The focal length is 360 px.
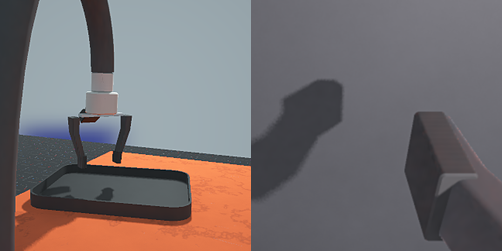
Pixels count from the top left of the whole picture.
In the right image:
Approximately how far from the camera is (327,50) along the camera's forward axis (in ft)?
0.479

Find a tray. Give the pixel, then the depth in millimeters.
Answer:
[323, 86], 155 millimeters

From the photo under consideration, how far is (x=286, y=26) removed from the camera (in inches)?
5.43

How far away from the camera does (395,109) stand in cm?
16.7

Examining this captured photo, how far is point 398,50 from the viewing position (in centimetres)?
15.0

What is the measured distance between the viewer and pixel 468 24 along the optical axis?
0.149 m

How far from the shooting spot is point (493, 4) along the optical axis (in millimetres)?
145

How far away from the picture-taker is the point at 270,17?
13.5 centimetres

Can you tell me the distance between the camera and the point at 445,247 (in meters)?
0.226
